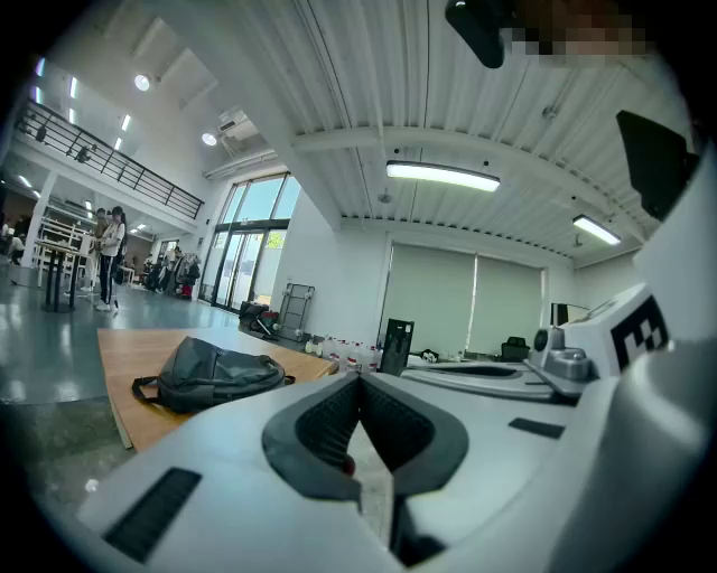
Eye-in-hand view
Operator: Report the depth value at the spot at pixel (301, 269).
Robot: approximately 3.360 meters
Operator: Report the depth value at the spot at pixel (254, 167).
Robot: approximately 4.151 meters
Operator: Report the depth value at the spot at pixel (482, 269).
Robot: approximately 2.881 meters
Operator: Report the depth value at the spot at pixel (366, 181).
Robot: approximately 2.126 meters
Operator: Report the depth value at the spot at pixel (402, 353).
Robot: approximately 2.291 meters
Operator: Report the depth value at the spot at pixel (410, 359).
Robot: approximately 2.639 meters
